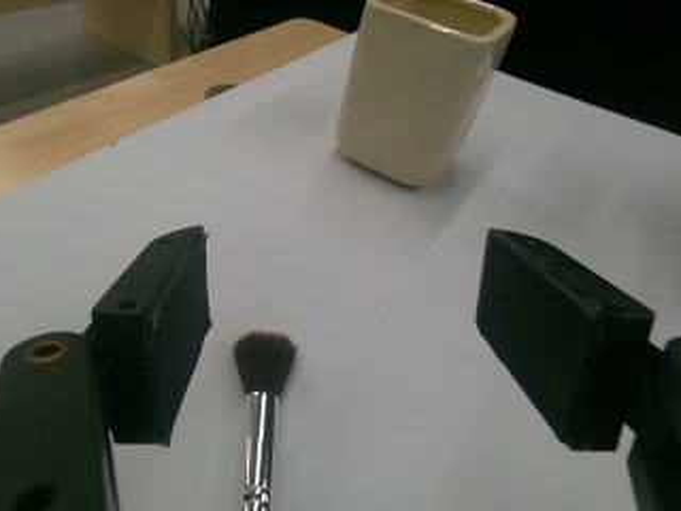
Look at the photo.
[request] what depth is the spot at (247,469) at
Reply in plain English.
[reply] From the lens, the spot at (247,469) is about 6.8in away.
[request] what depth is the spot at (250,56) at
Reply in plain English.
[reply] From the lens, the spot at (250,56) is about 19.2in away.
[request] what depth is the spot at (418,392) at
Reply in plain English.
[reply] From the lens, the spot at (418,392) is about 8.6in away.
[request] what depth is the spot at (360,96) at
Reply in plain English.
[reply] From the lens, the spot at (360,96) is about 11.9in away.
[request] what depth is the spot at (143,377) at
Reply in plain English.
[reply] From the lens, the spot at (143,377) is about 2.8in away.
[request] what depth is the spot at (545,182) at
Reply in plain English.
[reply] From the lens, the spot at (545,182) is about 14.9in away.
